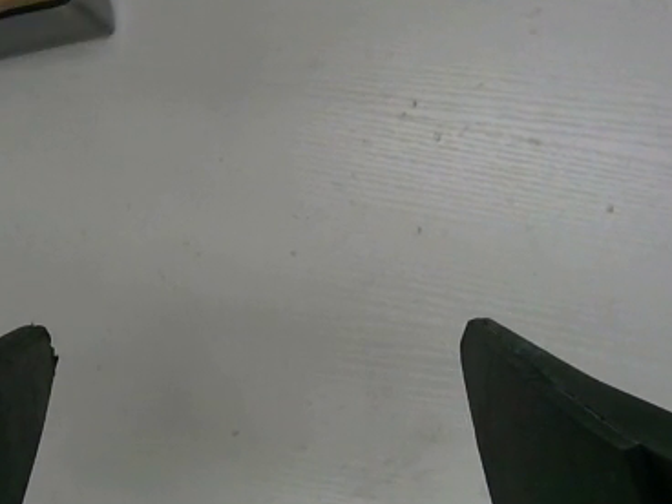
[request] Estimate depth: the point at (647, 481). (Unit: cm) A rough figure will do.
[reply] around 8 cm
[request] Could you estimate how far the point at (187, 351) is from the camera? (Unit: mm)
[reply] around 345 mm
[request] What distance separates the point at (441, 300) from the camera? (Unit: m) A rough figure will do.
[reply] around 0.34 m
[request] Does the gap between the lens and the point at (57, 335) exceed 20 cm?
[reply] yes
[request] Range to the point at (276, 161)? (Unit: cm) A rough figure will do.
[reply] around 34 cm
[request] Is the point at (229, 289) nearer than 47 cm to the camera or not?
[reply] yes
